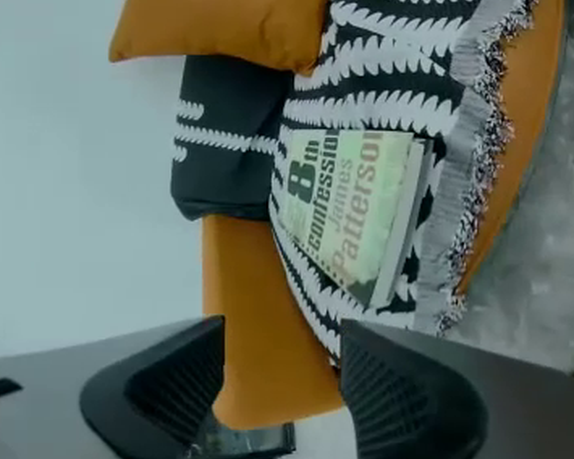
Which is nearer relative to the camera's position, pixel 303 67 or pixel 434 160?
pixel 434 160

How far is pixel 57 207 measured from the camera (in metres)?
0.64

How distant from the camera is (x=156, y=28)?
1.231 feet

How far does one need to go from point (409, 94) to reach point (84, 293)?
1172mm

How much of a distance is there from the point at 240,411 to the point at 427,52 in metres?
0.50

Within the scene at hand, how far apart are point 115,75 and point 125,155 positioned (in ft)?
0.80

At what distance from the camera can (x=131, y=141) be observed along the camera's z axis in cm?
63.2

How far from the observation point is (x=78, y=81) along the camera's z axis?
503mm

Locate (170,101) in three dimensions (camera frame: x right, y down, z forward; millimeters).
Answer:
(-340, -369, 613)

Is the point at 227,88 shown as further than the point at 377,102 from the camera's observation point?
Yes

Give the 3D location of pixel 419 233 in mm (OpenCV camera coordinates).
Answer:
(131, 6, 225)

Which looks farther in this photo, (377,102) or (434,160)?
(377,102)

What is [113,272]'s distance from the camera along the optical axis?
31.69 inches

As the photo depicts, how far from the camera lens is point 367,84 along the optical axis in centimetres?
25.2

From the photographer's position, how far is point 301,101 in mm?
468

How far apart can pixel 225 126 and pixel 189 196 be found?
235 millimetres

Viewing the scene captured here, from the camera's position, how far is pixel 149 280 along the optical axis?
0.86 metres

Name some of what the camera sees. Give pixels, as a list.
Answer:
- book (350,210)
